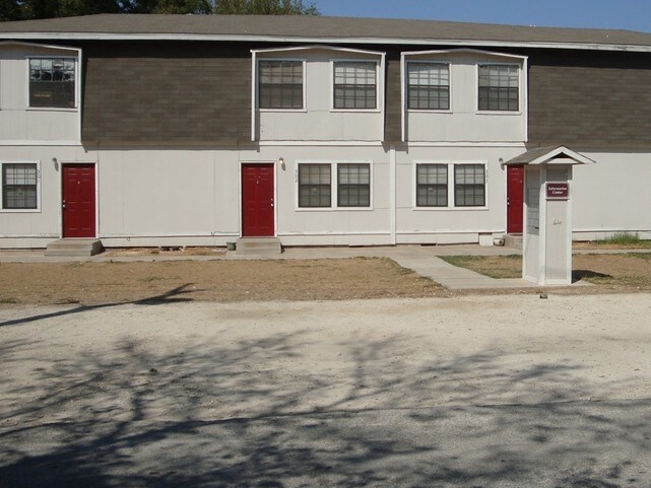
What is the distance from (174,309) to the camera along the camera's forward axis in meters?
12.8

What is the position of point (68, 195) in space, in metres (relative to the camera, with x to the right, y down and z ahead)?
(-7.23, -1.39, 24.25)

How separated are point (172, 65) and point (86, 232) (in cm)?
533

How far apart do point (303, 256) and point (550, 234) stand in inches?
337

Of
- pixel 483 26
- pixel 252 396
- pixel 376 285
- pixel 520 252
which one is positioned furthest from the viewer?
pixel 483 26

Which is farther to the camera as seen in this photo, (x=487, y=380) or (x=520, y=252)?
(x=520, y=252)

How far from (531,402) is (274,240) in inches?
650

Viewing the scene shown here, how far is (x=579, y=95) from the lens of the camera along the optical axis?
82.6 feet

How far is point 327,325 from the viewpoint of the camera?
37.3ft

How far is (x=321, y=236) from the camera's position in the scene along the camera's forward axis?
24.5 m

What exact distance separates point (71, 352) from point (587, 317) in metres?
6.92

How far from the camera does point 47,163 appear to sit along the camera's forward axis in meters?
24.1

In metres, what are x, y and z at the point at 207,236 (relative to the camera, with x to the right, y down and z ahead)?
(-3.35, -0.21, 24.30)

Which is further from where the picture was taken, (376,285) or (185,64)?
(185,64)

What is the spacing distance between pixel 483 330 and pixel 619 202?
1649cm

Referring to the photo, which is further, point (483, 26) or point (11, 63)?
point (483, 26)

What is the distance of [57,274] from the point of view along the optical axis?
18.6 meters

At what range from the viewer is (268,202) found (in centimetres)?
2445

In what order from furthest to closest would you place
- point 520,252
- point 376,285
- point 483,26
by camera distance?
point 483,26, point 520,252, point 376,285

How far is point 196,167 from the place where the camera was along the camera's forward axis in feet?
79.5

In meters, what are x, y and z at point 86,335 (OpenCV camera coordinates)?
(-2.98, 1.14, 10.82)

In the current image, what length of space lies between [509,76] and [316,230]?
7.47 m

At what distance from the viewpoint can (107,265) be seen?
2079 cm
